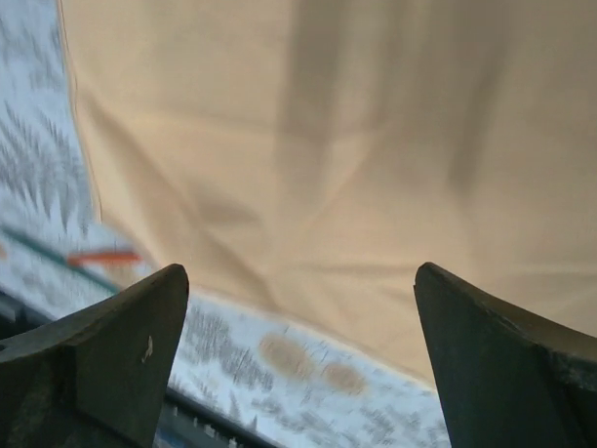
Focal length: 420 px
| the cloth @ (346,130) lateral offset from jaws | 2 centimeters right. |
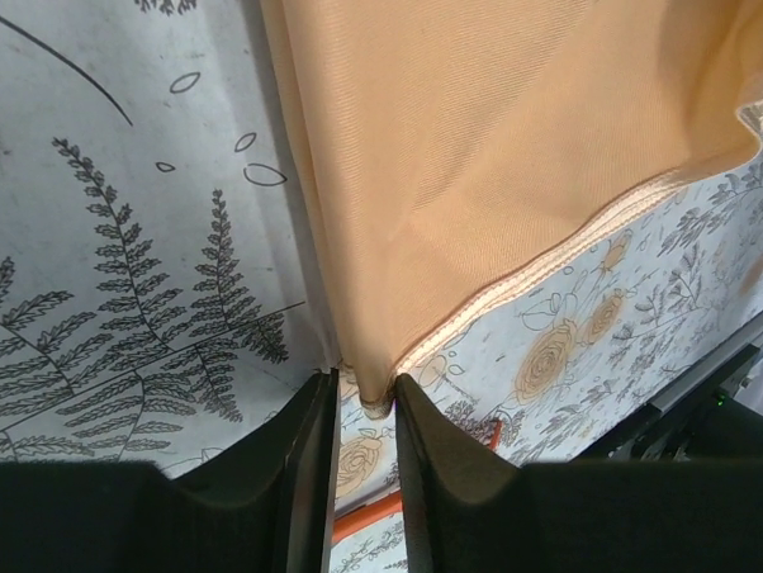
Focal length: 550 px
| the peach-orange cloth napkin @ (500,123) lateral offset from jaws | 4 centimeters right. |
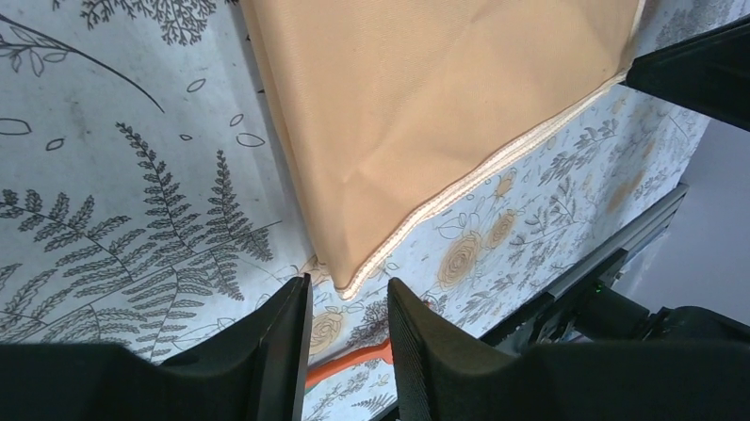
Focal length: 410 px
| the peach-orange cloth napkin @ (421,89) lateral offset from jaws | 3 centimeters right. |
